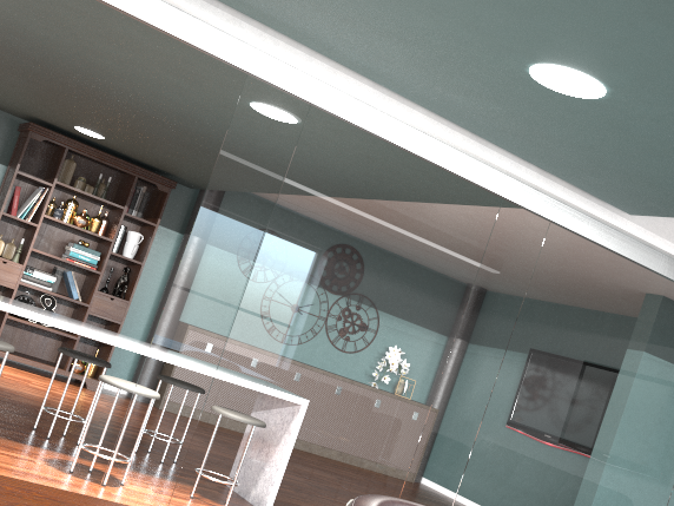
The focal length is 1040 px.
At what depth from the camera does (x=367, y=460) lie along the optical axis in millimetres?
4307

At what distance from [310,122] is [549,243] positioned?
1280mm

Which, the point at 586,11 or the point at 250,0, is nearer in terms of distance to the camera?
the point at 586,11

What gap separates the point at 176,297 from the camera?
3.89m

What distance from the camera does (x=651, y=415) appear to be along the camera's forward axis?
5.02m

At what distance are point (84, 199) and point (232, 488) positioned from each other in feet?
19.4

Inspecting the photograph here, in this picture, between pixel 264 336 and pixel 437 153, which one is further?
pixel 437 153

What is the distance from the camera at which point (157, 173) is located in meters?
9.30

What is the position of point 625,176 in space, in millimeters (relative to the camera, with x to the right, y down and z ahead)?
(1129, -299, 4086)

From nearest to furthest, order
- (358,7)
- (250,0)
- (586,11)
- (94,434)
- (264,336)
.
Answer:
(586,11) < (358,7) < (250,0) < (264,336) < (94,434)

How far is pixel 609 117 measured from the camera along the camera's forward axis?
3.45 metres

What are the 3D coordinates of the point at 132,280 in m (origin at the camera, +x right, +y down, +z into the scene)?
(-1.82, 0.25, 9.41)

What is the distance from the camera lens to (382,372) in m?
4.31

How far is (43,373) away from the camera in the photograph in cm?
924

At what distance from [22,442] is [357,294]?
2408 millimetres

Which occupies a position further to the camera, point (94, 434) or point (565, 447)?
point (94, 434)

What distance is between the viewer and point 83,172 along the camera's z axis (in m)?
9.47

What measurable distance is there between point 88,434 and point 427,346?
3.11m

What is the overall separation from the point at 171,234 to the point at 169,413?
6.15 meters

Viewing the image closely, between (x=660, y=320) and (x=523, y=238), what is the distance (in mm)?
932

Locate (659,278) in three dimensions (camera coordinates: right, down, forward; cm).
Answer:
(155, 12, 497)

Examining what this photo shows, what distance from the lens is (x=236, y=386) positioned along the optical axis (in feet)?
13.2

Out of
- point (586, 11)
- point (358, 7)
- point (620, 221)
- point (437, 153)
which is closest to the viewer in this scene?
point (586, 11)
